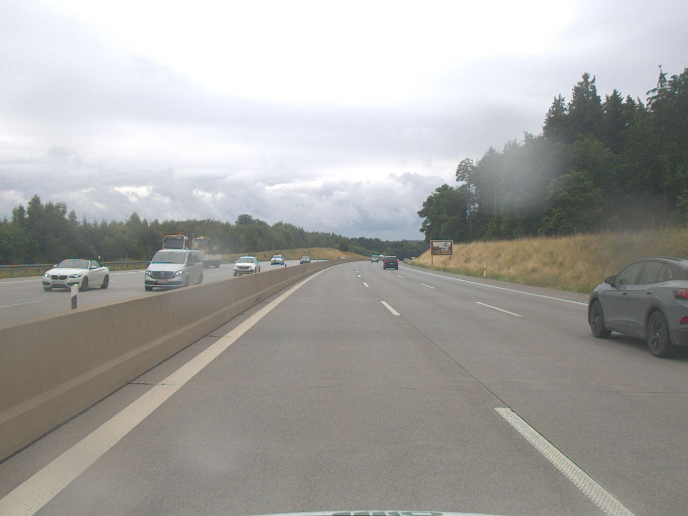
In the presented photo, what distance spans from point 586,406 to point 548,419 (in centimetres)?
89

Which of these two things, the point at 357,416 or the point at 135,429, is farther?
the point at 357,416

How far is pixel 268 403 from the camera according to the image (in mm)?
7323

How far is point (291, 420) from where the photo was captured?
6.54 m

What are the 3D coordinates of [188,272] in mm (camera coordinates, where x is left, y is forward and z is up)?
(7572, 33777, -678)

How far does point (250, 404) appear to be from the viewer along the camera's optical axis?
286 inches

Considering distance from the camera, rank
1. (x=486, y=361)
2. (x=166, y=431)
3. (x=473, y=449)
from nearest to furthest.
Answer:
(x=473, y=449)
(x=166, y=431)
(x=486, y=361)

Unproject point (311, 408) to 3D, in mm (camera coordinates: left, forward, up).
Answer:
(325, 7069, -1458)

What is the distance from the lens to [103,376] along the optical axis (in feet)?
24.0

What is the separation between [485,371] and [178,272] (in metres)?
26.2

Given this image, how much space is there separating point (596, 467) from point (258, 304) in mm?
17242

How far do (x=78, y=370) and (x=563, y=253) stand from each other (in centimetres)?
5483

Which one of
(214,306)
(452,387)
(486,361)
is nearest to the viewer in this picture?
(452,387)

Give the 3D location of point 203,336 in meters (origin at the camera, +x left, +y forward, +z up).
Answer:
(2.60, 12.92, -1.39)

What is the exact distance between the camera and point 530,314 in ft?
63.8

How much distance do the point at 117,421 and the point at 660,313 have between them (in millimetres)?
8913

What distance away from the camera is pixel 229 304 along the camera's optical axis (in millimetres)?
16728

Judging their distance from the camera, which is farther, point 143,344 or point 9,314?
point 9,314

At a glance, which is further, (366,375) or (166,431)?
(366,375)

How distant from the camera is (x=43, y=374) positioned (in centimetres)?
601

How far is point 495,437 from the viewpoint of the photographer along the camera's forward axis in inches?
240

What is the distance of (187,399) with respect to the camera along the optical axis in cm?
749

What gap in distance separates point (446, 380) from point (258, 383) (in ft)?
7.75
